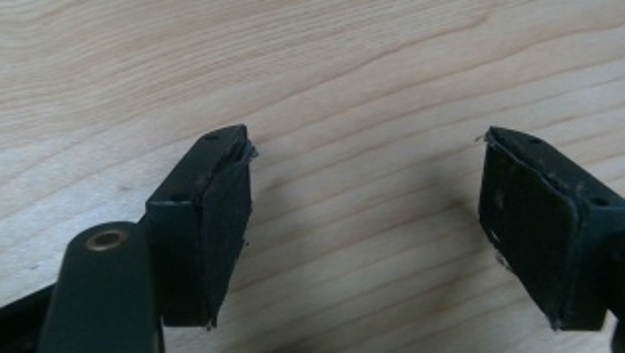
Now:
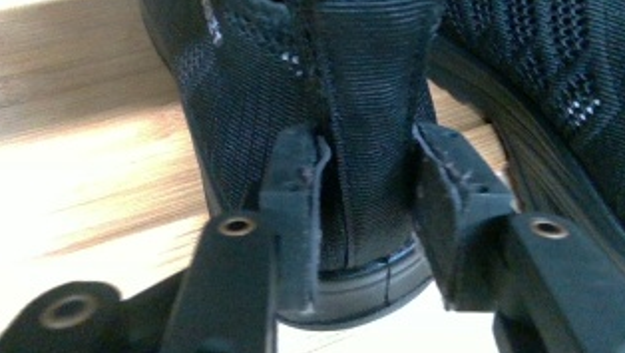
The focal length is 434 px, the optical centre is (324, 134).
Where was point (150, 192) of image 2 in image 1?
out of view
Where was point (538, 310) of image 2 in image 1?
on the gripper
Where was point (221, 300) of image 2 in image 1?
on the gripper
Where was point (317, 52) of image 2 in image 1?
moved
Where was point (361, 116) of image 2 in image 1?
moved
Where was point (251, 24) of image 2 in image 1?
out of view
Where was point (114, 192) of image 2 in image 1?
out of view
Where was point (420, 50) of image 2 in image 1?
moved
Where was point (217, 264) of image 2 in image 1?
on the gripper
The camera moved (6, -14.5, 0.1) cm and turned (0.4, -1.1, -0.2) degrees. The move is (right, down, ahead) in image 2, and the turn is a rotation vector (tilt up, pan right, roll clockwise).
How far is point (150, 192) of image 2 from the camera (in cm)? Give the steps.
Match in image 1: out of view, so can't triangulate
Depth ≈ 18.5 cm
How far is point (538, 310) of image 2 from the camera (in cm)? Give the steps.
Match in image 1: it moves with the camera, so can't triangulate
Depth ≈ 5.8 cm
